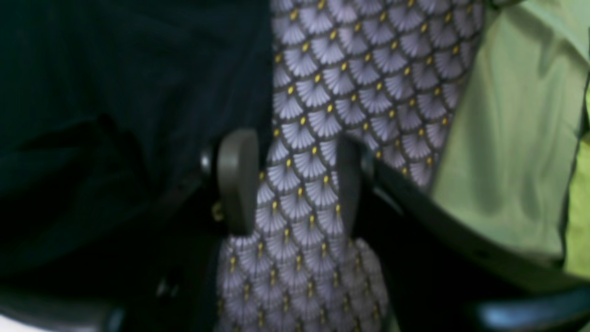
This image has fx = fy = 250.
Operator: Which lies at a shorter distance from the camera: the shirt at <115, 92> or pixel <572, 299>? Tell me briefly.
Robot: Pixel <572, 299>, it seems.
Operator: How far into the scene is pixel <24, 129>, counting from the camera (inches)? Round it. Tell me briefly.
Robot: Roughly 7 inches.
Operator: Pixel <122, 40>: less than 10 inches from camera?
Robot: Yes
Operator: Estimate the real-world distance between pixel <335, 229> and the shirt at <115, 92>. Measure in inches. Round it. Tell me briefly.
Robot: ~8 inches
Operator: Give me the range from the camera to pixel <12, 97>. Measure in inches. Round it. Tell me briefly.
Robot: It's about 7 inches away.
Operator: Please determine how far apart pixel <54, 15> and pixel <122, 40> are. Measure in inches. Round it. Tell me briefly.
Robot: 2 inches
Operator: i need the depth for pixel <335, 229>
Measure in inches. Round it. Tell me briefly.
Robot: Close to 9 inches.
